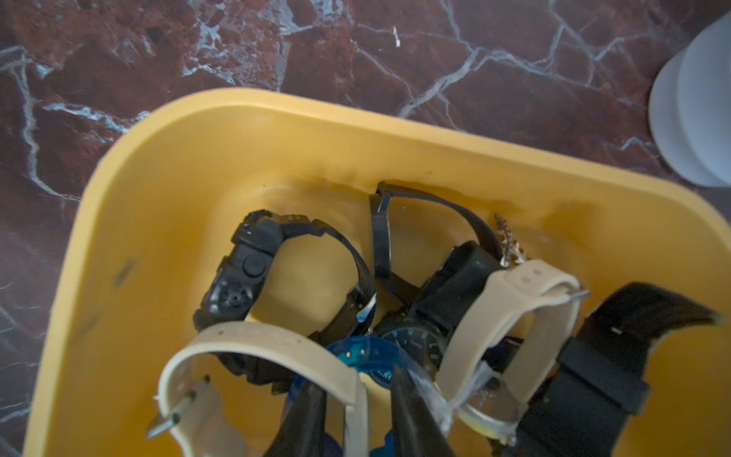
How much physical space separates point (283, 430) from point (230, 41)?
0.181 metres

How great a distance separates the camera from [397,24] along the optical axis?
6.32 inches

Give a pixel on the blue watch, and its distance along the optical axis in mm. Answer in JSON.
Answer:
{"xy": [356, 353], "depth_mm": 110}

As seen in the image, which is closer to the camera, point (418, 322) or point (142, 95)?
point (418, 322)

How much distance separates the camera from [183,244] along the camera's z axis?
11.7 centimetres

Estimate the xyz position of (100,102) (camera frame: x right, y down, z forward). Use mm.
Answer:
(-142, -66, 143)

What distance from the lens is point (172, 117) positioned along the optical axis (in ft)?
0.270

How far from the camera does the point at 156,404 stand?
0.379 feet

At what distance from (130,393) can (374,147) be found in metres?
0.131

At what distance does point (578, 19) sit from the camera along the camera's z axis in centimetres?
17.2

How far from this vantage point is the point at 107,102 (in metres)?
0.143

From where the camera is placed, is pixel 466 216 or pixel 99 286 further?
pixel 466 216

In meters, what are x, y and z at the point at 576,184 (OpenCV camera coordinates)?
(0.085, -0.017, 0.099)

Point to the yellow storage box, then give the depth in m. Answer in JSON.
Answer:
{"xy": [158, 198], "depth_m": 0.096}

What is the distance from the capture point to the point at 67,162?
14.0 centimetres

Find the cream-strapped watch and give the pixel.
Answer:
(254, 336)

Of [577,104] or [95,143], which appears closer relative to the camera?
[95,143]

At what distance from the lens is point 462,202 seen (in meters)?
0.136

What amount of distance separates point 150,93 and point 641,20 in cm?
31.9

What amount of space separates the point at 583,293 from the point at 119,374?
0.586 ft
